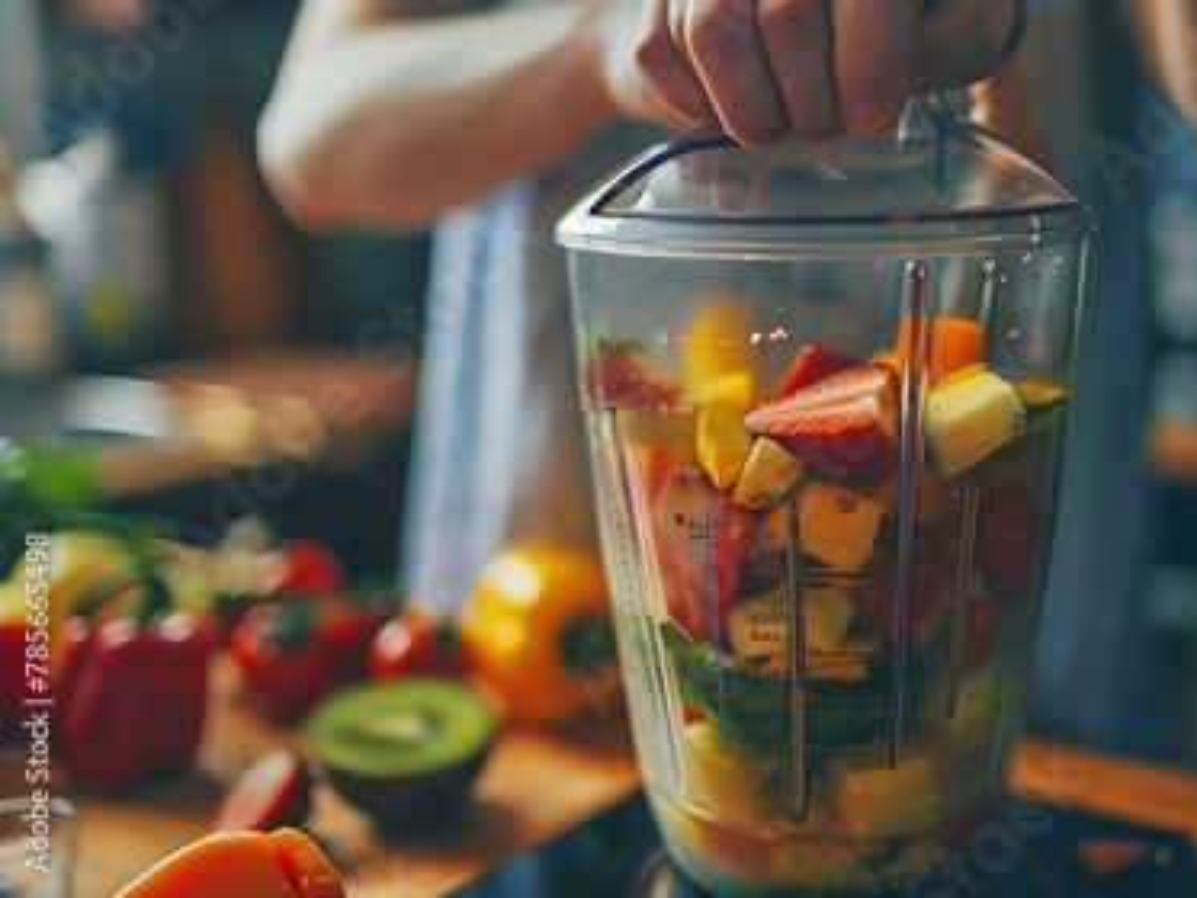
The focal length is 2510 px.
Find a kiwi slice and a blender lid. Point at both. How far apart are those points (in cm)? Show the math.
Kiwi slice: at (402, 748), depth ≈ 75.2 cm
Blender lid: at (829, 197), depth ≈ 66.6 cm
Gap in the image plane ≈ 20.1 cm
Depth gap = 75.2 - 66.6 = 8.6 cm
Distance = sqrt(gap in the image plane^2 + depth gap^2) = sqrt(20.1^2 + 8.6^2) = 21.9 cm
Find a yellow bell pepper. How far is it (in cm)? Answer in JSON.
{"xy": [543, 633], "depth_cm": 82.3}
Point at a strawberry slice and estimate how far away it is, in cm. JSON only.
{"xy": [697, 543], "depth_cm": 65.2}
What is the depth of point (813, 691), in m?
0.649
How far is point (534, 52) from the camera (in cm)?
80.1
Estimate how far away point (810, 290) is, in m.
0.667
